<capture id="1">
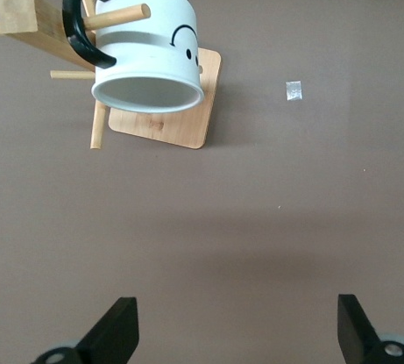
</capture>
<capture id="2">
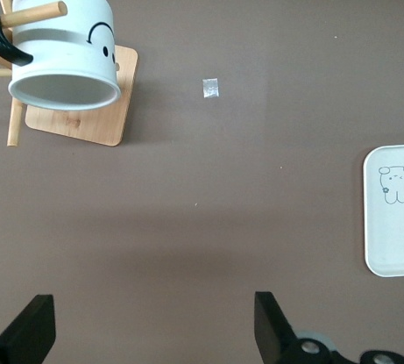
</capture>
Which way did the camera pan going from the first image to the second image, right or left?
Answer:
right
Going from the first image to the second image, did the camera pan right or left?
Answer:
right
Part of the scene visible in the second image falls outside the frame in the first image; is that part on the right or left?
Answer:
right
